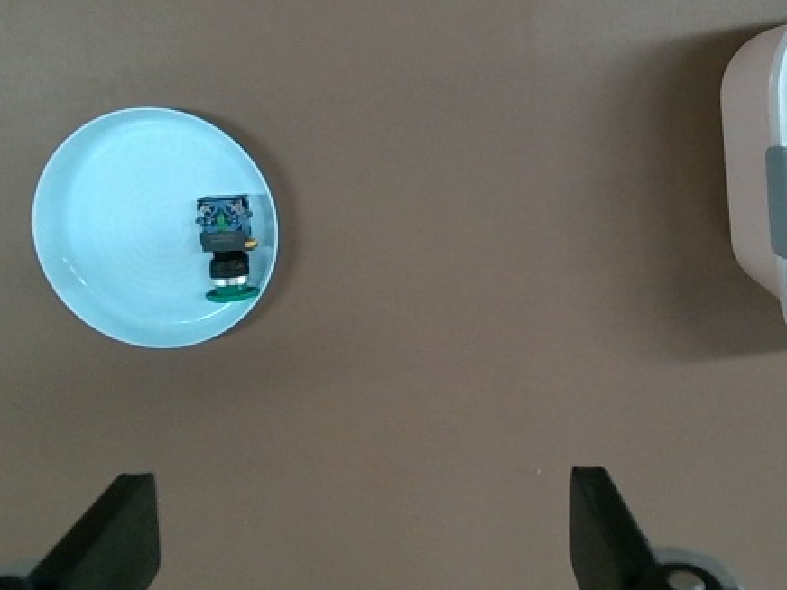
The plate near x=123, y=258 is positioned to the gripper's left.
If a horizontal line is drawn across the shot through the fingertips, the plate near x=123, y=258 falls above it.
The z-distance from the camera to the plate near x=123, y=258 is 0.543 metres.
